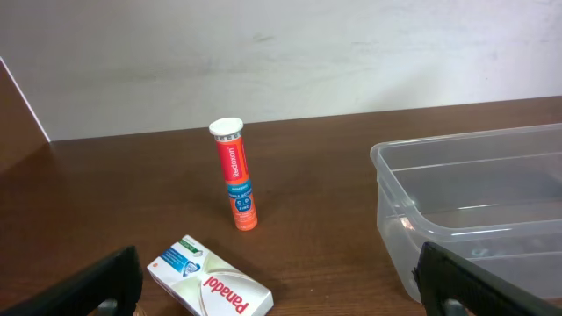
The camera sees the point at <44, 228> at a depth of 38.4 centimeters.
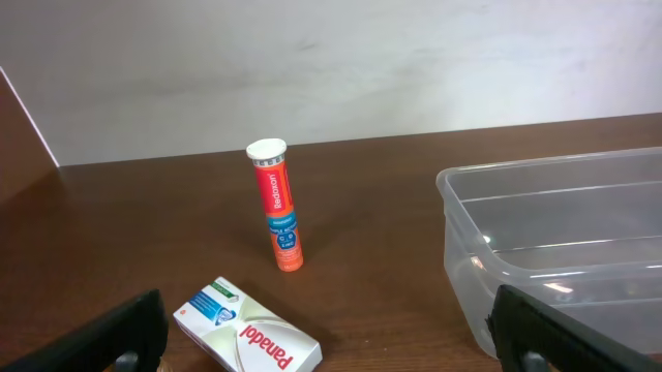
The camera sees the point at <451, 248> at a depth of 29.0 centimeters.
